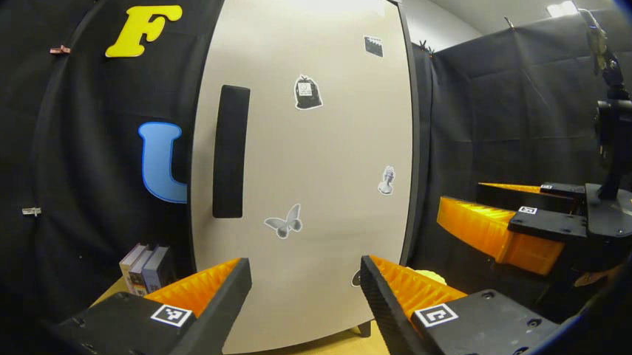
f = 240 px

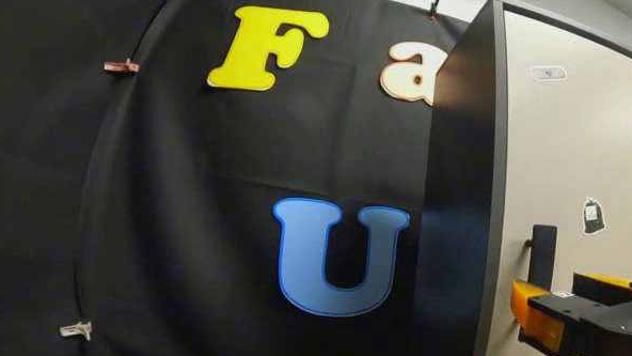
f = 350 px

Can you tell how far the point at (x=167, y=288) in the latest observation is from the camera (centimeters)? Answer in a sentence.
Along the camera's viewing axis, the point at (x=167, y=288) in the latest observation is 73.7 cm out.

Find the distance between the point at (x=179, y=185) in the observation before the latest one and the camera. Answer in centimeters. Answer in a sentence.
Seen from the camera, the point at (x=179, y=185) in the observation before the latest one lies at a depth of 69.6 cm.

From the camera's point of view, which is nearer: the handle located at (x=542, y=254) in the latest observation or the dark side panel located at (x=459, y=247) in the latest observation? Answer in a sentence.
Between the dark side panel located at (x=459, y=247) in the latest observation and the handle located at (x=542, y=254) in the latest observation, the nearer to the camera turns out to be the handle.

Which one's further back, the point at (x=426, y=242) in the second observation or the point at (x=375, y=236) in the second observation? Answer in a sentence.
Seen from the camera, of the point at (x=426, y=242) in the second observation and the point at (x=375, y=236) in the second observation the further one is the point at (x=375, y=236) in the second observation.

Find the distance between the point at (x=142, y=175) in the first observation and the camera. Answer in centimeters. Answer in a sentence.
In camera coordinates, the point at (x=142, y=175) in the first observation has a depth of 64.3 cm.

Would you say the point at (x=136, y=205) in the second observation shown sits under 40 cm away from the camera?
No

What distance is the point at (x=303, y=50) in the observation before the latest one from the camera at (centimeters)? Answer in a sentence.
The point at (x=303, y=50) in the observation before the latest one has a depth from the camera of 31.6 cm.

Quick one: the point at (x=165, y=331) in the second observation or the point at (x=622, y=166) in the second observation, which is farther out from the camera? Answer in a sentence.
From the camera's viewpoint, the farther of the point at (x=622, y=166) in the second observation and the point at (x=165, y=331) in the second observation is the point at (x=165, y=331) in the second observation.

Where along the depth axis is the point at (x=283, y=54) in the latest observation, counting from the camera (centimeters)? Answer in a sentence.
From where the picture was taken, the point at (x=283, y=54) in the latest observation is about 86.2 cm away.

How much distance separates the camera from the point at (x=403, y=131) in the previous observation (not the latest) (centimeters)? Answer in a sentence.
The estimated depth of the point at (x=403, y=131) in the previous observation (not the latest) from the camera is 37.8 cm.

